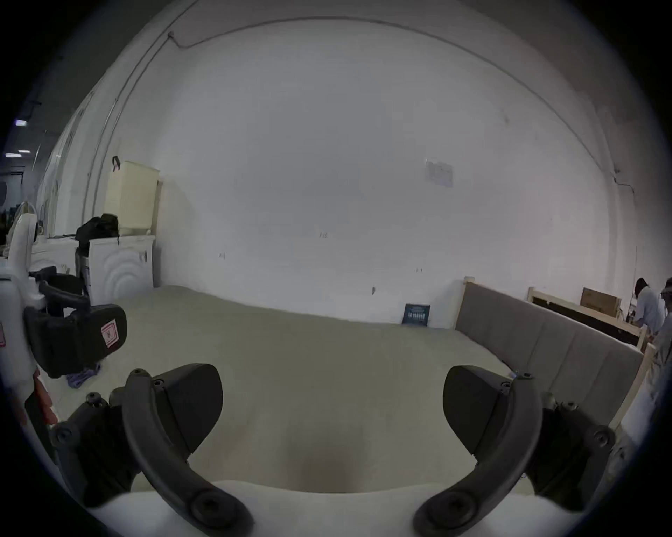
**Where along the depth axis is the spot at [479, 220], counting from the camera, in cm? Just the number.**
110.7

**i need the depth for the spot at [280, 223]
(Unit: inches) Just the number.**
44.1

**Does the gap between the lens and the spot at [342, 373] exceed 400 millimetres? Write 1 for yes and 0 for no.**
1

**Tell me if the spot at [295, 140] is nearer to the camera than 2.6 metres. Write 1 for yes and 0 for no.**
1

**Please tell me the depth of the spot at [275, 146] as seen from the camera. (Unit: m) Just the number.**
1.055

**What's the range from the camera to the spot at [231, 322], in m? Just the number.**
0.838

